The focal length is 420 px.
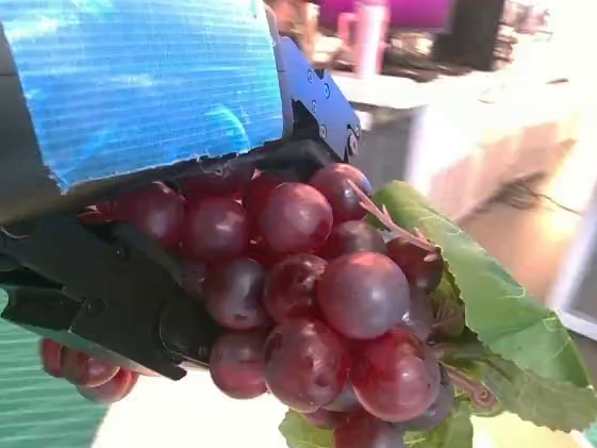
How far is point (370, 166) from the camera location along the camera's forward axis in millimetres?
1856

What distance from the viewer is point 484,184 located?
7.606 feet

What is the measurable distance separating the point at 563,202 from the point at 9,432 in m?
2.98

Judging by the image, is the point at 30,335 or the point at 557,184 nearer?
the point at 30,335

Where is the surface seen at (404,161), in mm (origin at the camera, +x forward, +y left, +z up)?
(1739, -439, 259)

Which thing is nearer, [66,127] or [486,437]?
[66,127]

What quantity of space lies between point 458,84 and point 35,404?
169.7 cm

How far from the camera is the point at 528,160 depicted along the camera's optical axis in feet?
8.76

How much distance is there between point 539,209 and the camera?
98.04 inches

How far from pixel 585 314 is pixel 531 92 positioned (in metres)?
1.30

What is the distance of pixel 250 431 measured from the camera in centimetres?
26.7

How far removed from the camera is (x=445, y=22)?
63.46 inches

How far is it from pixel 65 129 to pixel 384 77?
1.70m

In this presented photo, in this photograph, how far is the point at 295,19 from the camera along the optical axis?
71.01 inches

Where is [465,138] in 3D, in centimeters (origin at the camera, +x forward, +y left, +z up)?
(189.1, -74.9, 38.1)

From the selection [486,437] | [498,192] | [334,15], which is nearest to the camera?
[486,437]

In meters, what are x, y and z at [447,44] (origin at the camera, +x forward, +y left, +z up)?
(1.772, -0.625, 0.754)

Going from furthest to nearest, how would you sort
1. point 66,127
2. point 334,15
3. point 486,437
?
point 334,15 → point 486,437 → point 66,127

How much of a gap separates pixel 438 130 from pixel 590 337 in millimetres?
937

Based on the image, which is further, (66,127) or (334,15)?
(334,15)

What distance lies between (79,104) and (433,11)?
182.9 centimetres

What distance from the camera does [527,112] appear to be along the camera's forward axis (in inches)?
91.53

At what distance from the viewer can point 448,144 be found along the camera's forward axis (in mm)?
1792
